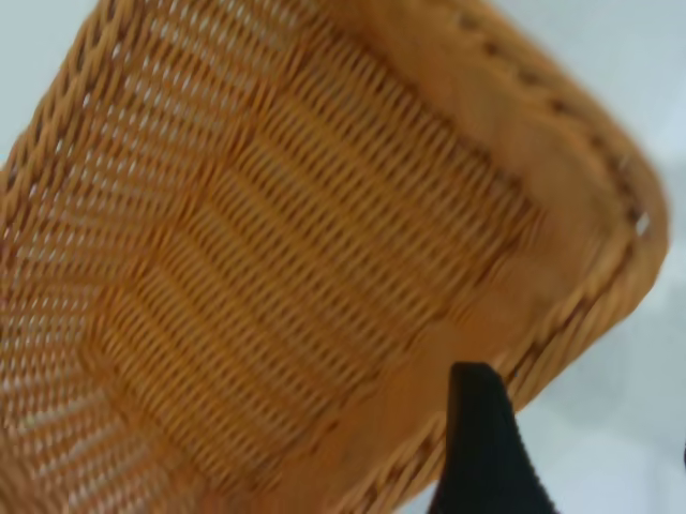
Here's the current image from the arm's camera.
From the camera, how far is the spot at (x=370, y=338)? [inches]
11.4 inches

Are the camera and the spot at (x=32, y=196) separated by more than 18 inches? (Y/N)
N

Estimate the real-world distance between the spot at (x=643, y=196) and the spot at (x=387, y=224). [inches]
5.0 inches

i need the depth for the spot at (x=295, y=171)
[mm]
296 millimeters

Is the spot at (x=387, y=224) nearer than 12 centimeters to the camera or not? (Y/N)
N

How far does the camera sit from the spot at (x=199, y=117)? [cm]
28.4 centimeters

